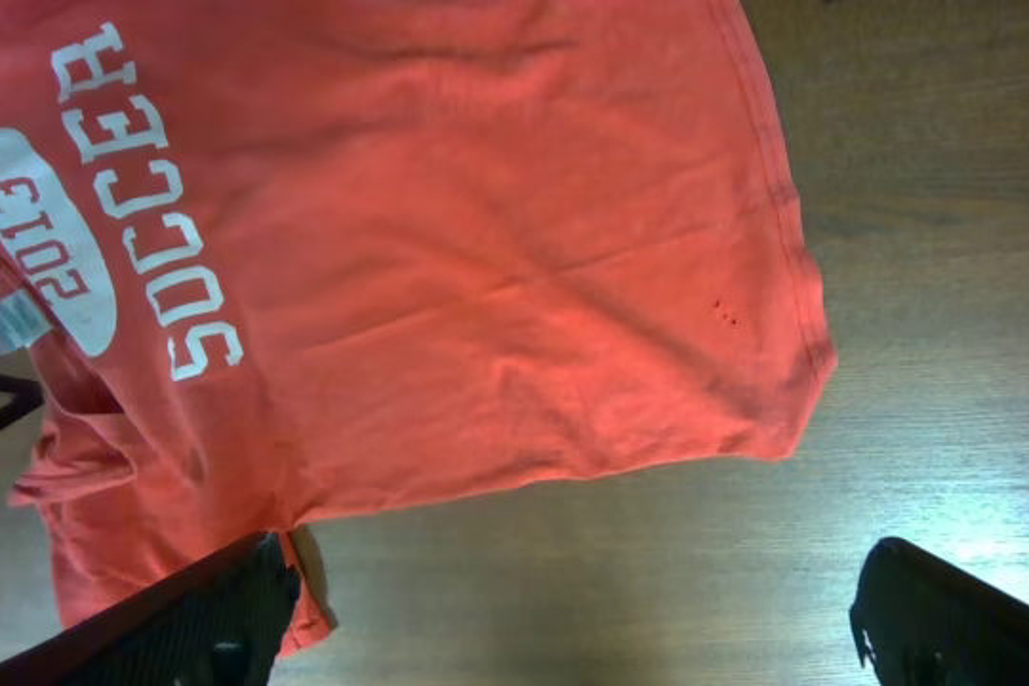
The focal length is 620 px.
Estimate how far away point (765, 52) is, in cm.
33.2
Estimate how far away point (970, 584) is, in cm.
7.5
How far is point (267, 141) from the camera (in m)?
0.38
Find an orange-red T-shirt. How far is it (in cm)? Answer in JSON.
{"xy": [391, 229], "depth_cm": 37.1}
